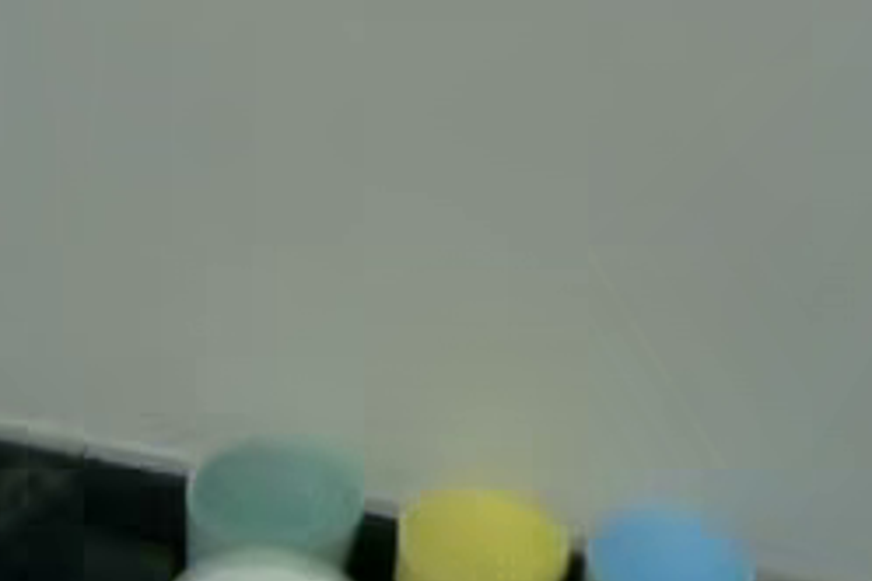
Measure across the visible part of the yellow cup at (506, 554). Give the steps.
Physical span ≈ 7.1 cm
Endpoints: (400, 554), (569, 554)
Span in pixels = 569 - 400 = 169 px
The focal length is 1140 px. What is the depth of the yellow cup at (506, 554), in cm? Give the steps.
Distance from the camera = focal length × physical span / span in pixels = 1140 × 7.1 / 169 = 47.9 cm
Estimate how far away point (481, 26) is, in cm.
46.9
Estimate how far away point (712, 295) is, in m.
0.508
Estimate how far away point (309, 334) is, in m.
0.517
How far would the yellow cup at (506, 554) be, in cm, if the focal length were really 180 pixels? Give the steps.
Distance from the camera = focal length × physical span / span in pixels = 180 × 7.1 / 169 = 7.6 cm
